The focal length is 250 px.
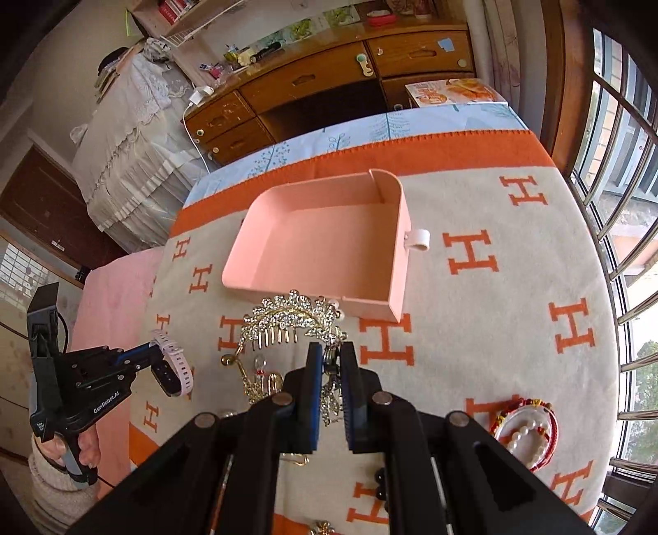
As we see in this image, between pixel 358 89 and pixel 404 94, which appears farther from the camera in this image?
pixel 358 89

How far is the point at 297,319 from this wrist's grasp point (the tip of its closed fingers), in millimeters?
26

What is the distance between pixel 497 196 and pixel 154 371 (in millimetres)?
403

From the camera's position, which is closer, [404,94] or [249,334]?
[249,334]

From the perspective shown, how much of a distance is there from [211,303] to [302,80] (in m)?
0.819

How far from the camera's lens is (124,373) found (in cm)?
16.3

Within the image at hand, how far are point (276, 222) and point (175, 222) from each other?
307mm

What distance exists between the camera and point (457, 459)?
50 millimetres

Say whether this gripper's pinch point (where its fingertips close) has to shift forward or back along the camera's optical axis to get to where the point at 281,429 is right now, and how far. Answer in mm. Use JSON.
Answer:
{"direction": "back", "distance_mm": 59}

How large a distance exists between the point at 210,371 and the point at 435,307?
25.5 centimetres

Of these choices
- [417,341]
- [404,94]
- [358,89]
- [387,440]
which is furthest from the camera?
[358,89]

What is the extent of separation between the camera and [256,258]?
0.953 feet

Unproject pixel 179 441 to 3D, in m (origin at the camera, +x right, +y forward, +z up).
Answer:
(-0.044, 0.052, -0.046)

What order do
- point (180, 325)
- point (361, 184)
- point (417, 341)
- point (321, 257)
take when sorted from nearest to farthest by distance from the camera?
point (417, 341)
point (361, 184)
point (321, 257)
point (180, 325)

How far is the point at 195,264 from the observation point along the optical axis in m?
0.359

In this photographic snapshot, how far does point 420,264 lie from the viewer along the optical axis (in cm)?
21.8

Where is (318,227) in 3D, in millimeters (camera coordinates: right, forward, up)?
(-12, 281, 64)

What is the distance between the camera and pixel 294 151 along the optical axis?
379mm

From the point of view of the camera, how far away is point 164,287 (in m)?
0.378

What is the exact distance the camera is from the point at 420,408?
0.557 ft

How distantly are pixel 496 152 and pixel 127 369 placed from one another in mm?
468

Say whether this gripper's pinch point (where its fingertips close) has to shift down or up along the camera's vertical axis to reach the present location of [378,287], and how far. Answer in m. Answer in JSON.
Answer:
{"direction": "up", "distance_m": 0.033}

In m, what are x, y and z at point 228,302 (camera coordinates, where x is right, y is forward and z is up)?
(-0.126, 0.294, -0.023)

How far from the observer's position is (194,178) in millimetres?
1046

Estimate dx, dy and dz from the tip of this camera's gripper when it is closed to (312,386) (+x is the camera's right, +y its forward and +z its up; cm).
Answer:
(-0.7, -4.3, -0.1)

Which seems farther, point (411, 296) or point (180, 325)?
point (180, 325)

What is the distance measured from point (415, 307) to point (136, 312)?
2.743ft
